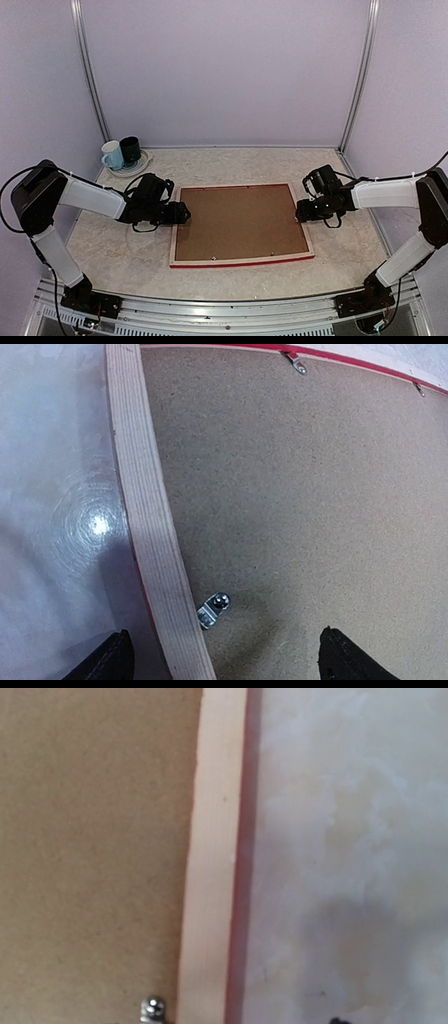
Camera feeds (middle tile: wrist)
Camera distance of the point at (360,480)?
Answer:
14.2 centimetres
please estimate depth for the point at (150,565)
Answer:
8.6 centimetres
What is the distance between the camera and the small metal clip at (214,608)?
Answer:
10.0 centimetres
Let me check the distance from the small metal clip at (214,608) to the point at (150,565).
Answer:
3.1 centimetres
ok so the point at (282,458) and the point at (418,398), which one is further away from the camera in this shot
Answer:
the point at (418,398)
